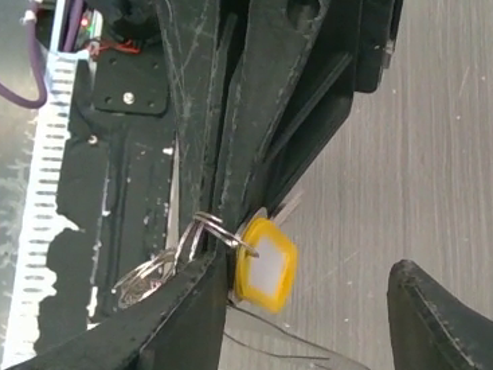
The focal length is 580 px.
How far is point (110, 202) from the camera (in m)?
0.538
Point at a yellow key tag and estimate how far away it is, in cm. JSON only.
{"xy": [266, 269], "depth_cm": 16.3}
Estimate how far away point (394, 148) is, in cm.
59.4
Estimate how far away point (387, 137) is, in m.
0.596
